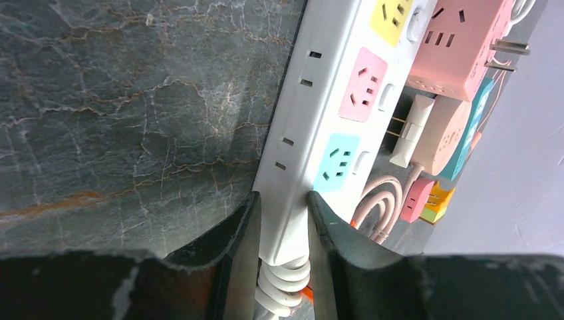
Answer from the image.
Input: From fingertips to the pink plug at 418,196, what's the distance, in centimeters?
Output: approx. 31.8 cm
